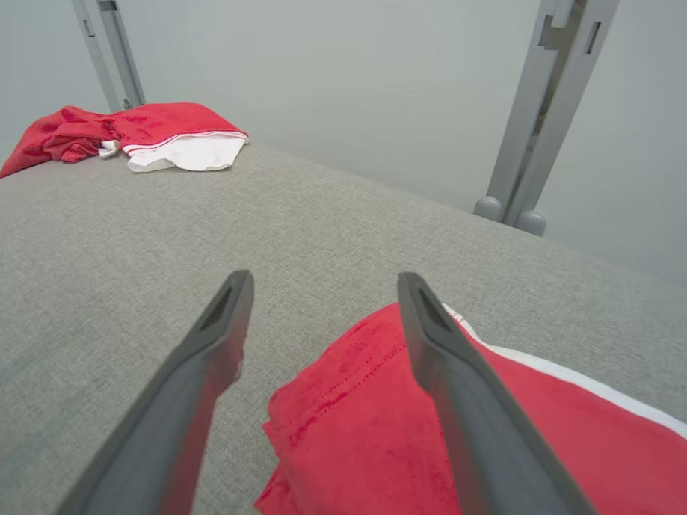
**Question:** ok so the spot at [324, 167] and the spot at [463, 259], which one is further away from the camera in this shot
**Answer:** spot at [324, 167]

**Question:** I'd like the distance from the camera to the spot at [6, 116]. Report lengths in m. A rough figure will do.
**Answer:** 0.72

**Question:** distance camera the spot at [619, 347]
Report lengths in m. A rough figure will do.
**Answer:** 0.24

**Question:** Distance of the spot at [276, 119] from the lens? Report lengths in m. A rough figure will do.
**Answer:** 0.79

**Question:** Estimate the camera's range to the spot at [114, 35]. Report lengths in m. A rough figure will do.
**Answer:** 0.88

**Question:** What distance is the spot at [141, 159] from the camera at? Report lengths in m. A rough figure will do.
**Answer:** 0.40

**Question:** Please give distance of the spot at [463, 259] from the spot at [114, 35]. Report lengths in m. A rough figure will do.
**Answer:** 1.07

